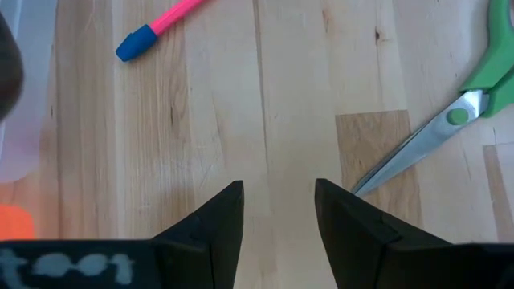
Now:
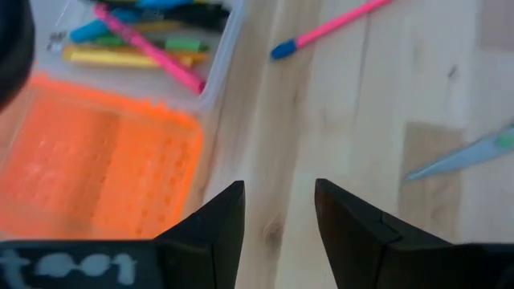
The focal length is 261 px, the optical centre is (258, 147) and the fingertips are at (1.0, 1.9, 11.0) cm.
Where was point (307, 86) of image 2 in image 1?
[187, 91]
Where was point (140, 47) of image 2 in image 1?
out of view
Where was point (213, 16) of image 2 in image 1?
out of view
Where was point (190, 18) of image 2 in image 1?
out of view
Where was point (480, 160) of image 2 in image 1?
[434, 147]
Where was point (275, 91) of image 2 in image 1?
[138, 109]
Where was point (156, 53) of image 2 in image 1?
out of view
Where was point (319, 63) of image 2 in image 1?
[196, 52]
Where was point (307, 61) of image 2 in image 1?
[178, 53]
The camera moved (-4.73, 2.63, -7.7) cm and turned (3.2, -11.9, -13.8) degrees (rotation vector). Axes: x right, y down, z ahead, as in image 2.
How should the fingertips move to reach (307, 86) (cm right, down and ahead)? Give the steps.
Match in image 1: (187, 91)
Lens distortion: small
Without the rotation = (187, 91) rotated by (-3.2, 11.9, 13.8) degrees = (256, 99)
Disparity in x = 256 - 307 = -51 px
Pixels from centre = 256 - 258 = -2 px
Depth = (focal length * move right - pixels from centre * move ahead) / disparity = (261 * (-4.73) - (-2) * (-7.7)) / (-51) = (-1234.53 - 15.4) / (-51) = -1249.93 / (-51) = 24.5 cm
Right of the camera = (x - centre x) * depth / focal length = (307 - 258) * 24.5 / 261 = 4.6 cm
Down from the camera = (y - centre y) * depth / focal length = (86 - 147) * 24.5 / 261 = -5.7 cm
From the fingertips = (right, down, depth) - fingertips = (4.6, -5.7, 24.5) - (1.0, 1.9, 11.0) = (3.6, -7.6, 13.5) cm
Would the fingertips close on that exact spot? no
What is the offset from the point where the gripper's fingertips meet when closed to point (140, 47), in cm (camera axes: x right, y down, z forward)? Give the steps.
Match in image 1: out of view, so can't triangulate
Depth by eye ≈ 25.3 cm
Right of the camera = (x - centre x) * depth / focal length = (140 - 258) * 25.3 / 261 = -11.4 cm
Down from the camera = (y - centre y) * depth / focal length = (47 - 147) * 25.3 / 261 = -9.7 cm
From the fingertips = (right, down, depth) - fingertips = (-11.4, -9.7, 25.3) - (1.0, 1.9, 11.0) = (-12.4, -11.6, 14.3) cm
Would the fingertips close on that exact spot? no
